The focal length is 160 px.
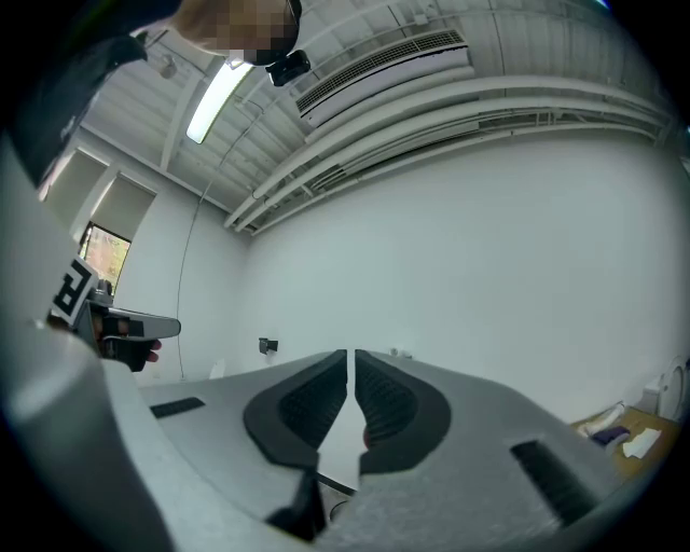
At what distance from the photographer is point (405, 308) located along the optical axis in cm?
85.6

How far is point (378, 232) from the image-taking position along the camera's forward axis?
113.0 centimetres

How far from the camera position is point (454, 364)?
2.070ft

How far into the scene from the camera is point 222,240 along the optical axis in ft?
6.773

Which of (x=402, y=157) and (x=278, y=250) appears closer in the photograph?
(x=402, y=157)

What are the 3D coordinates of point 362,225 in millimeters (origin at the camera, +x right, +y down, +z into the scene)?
(125, -362, 1232)

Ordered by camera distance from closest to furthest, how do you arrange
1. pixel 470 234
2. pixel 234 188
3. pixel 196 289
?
pixel 470 234, pixel 196 289, pixel 234 188

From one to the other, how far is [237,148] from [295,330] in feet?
6.541

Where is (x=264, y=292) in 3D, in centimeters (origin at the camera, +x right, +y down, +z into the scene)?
(-91.2, 22.6, 169.4)

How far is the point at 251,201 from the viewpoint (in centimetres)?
161.0

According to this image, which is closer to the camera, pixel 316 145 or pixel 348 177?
pixel 316 145

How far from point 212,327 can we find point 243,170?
2014 millimetres

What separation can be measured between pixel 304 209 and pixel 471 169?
1.669 m

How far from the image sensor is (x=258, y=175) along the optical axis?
5.559 feet

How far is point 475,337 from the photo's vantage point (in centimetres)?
61.9

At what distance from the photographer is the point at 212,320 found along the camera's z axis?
1.719m

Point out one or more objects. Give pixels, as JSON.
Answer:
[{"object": "cardboard box", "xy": [631, 427]}]

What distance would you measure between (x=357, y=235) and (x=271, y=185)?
1039mm
